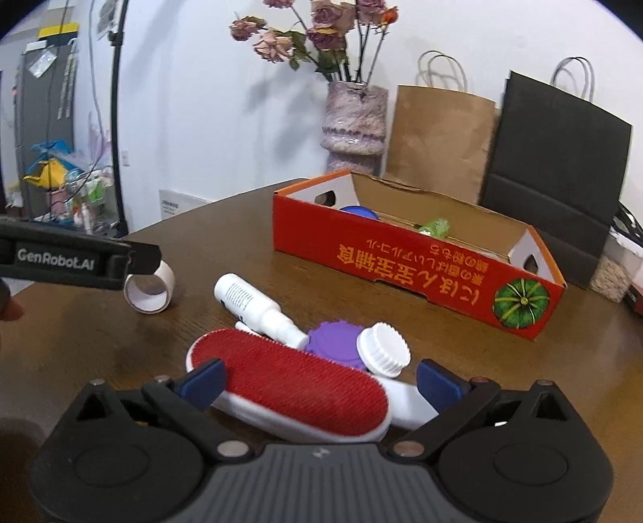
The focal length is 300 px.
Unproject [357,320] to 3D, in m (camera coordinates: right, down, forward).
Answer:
(0.031, 0.026, 0.262)

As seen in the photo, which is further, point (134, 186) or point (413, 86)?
point (134, 186)

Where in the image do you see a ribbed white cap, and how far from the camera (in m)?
(382,348), 0.198 m

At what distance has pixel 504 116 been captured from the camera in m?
0.364

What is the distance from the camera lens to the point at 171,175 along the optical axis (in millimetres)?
1034

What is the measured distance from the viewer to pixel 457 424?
0.064 meters

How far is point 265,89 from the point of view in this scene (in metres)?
0.676

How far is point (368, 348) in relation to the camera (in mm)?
199

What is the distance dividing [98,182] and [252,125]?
1.045m

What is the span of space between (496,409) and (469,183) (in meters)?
0.507

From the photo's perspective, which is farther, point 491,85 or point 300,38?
point 300,38

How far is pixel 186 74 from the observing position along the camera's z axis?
774 millimetres

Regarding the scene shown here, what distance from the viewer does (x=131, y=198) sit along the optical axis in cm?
129.7

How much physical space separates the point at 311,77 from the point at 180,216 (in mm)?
484

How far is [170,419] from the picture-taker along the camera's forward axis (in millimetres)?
65

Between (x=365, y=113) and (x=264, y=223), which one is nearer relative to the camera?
(x=264, y=223)

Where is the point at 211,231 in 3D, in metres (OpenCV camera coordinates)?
(-0.156, -0.083, 0.392)

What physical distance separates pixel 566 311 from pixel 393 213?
0.326 metres
